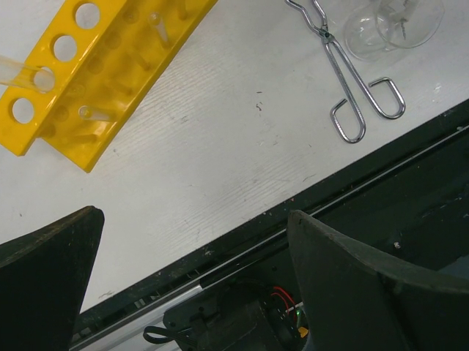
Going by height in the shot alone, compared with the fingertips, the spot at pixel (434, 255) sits lower.
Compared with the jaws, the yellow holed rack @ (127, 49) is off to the left.
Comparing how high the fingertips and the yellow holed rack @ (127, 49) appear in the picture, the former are lower.
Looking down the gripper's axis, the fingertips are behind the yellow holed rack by 22.9 cm.
